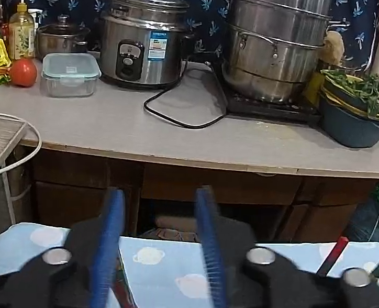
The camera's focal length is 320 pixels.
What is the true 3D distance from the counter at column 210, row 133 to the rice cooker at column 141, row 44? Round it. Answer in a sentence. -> distance from the counter at column 210, row 133 to the rice cooker at column 141, row 44 is roughly 0.30 m
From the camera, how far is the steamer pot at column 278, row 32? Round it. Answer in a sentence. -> The estimated depth of the steamer pot at column 278, row 32 from the camera is 0.73 m.
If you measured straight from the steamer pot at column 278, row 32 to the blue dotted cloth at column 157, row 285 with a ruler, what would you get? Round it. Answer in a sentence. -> From the steamer pot at column 278, row 32 to the blue dotted cloth at column 157, row 285 it is 0.62 m.
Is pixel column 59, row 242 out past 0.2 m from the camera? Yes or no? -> Yes.
